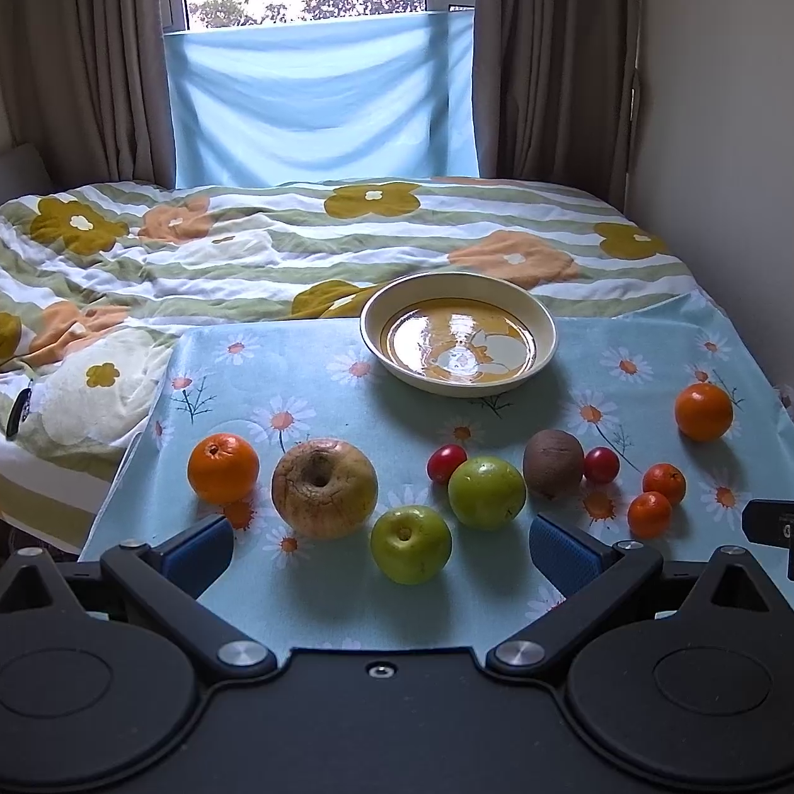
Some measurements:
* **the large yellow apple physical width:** 72 millimeters
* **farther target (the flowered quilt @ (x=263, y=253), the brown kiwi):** The flowered quilt
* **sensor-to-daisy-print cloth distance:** 296 millimeters
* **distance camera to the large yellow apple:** 303 millimeters
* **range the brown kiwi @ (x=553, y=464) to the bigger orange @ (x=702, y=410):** 173 millimeters
